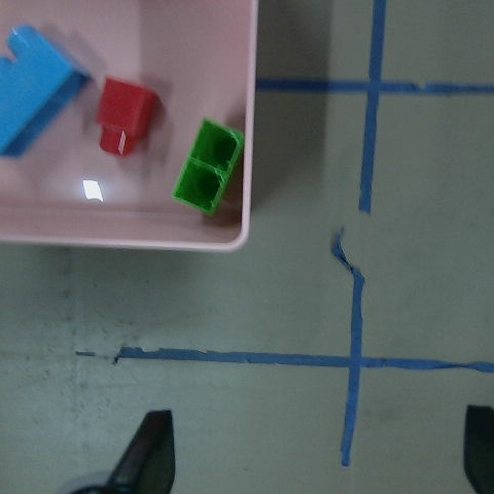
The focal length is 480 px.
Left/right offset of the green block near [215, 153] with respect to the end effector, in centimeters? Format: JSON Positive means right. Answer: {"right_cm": -6}
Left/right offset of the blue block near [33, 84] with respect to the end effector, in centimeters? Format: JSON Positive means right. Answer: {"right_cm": -20}
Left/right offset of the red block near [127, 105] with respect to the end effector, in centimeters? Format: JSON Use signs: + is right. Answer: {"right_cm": -13}
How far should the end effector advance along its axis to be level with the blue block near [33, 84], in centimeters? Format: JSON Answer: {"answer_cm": 21}
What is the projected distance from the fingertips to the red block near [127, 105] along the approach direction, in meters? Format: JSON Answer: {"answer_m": 0.21}
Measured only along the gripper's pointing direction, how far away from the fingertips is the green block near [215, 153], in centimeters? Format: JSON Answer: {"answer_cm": 22}
